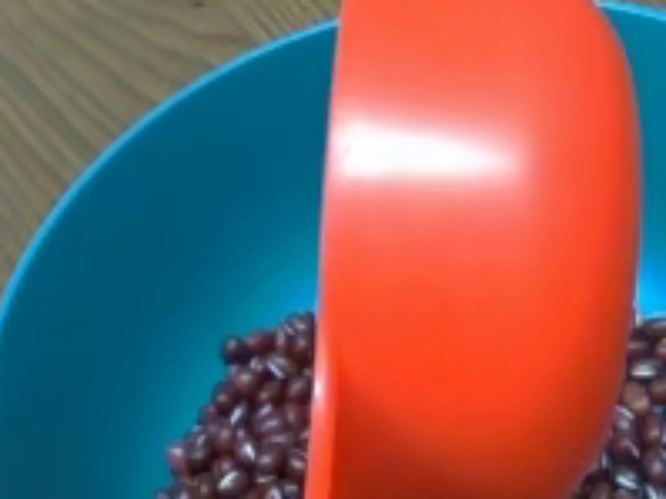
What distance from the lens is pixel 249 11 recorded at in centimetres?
41.5

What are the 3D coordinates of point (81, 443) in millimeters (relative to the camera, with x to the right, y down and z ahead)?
(-49, 38, 210)

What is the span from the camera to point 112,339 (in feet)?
0.736

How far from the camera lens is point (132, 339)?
0.752ft

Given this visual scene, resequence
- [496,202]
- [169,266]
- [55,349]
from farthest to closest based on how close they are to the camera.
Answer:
1. [169,266]
2. [55,349]
3. [496,202]

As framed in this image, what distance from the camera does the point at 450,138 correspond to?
0.327 feet

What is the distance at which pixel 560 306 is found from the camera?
0.322ft

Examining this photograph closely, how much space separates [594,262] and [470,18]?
0.088 ft

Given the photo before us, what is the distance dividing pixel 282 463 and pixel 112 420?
0.118 ft

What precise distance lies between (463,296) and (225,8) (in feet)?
1.113

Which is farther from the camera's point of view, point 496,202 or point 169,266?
point 169,266

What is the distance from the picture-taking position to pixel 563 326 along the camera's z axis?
0.099 metres

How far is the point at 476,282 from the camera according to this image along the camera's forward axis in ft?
0.318

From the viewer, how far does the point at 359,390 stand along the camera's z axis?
98 mm

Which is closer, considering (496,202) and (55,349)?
(496,202)

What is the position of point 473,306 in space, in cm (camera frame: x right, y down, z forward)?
(1.3, 0.5, 9.7)

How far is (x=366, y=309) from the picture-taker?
96 millimetres

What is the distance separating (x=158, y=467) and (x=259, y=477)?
2.3 centimetres

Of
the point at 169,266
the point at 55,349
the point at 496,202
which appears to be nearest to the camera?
the point at 496,202

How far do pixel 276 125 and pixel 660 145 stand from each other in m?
0.082

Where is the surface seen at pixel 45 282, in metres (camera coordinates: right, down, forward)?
(-0.055, 0.007, 0.209)

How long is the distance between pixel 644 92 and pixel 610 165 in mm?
132
